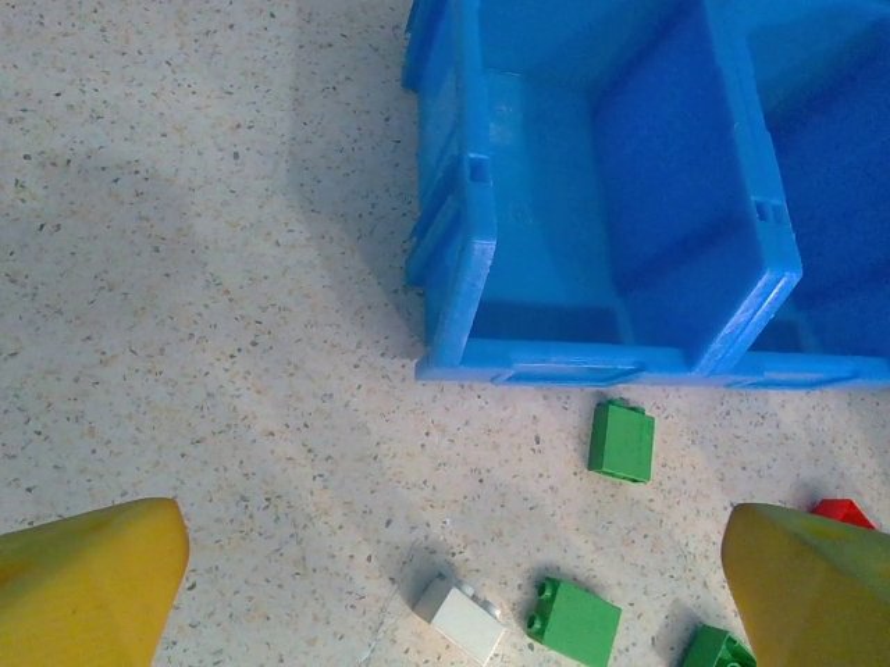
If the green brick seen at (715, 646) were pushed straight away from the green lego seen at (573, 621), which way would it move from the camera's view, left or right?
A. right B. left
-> A
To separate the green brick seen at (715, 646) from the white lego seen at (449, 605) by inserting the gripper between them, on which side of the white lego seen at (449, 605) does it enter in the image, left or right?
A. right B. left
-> A
